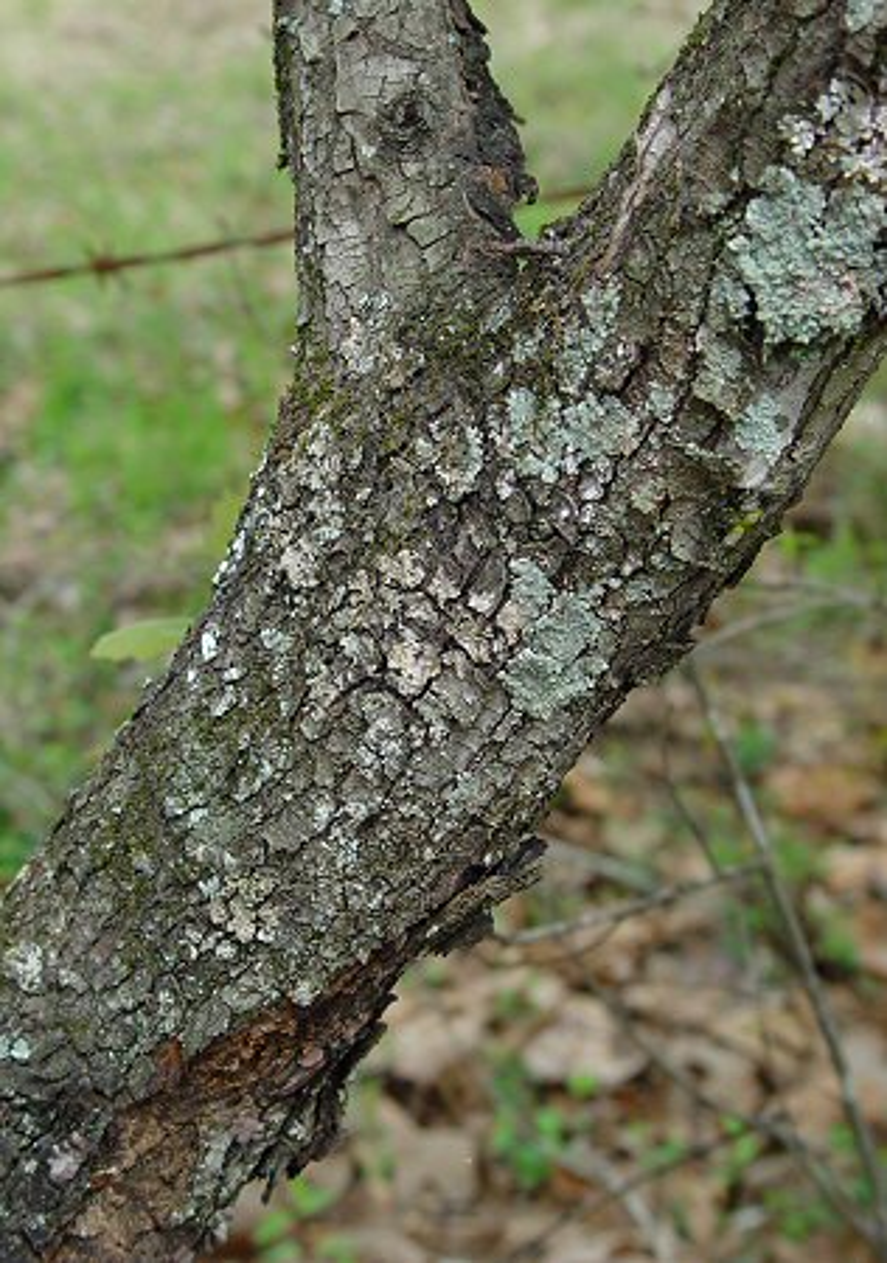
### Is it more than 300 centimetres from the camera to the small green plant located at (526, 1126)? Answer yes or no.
No

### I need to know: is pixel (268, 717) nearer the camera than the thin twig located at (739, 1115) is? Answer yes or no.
Yes

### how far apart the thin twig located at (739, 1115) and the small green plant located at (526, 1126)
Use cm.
40.4 centimetres

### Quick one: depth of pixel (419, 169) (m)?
1.286 metres

